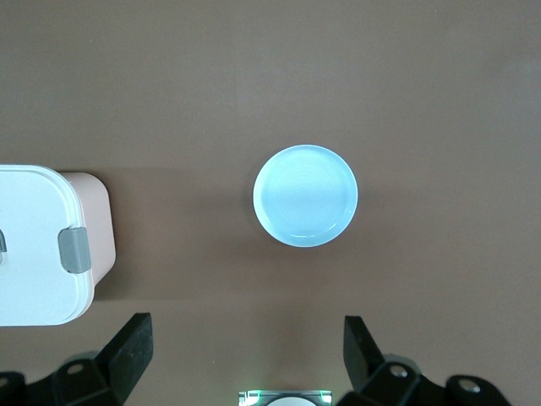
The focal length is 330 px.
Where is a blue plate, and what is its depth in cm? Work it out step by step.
Location: (305, 194)
Edge pixels: (268, 233), (341, 159)
Apparent size = √((341 − 268)² + (233 − 159)²) = 104 px
Real size ≈ 18.4 cm
Depth = focal length × real size / apparent size = 330 × 18.4 / 104 = 58.4 cm
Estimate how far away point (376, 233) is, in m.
0.609
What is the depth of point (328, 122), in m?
0.567
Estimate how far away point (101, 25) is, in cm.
53.6
